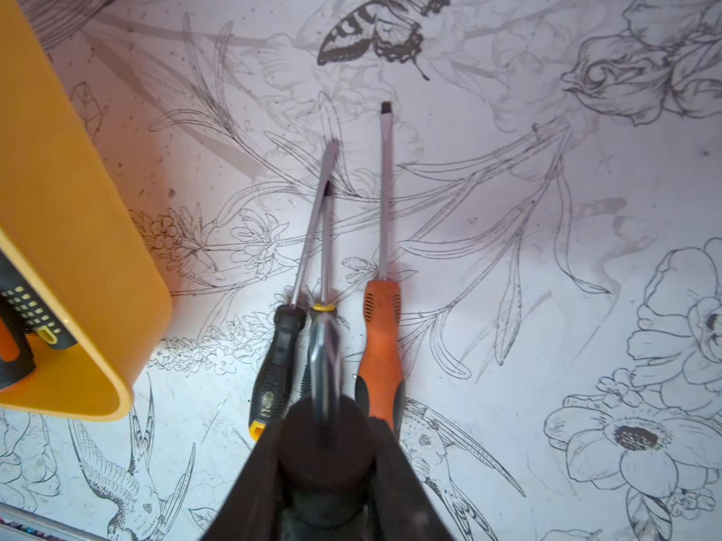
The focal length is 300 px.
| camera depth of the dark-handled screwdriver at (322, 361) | 7 cm. |
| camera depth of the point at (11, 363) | 17 cm. |
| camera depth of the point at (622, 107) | 18 cm. |
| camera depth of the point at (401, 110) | 18 cm. |
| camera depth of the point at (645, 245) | 19 cm. |
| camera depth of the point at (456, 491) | 22 cm. |
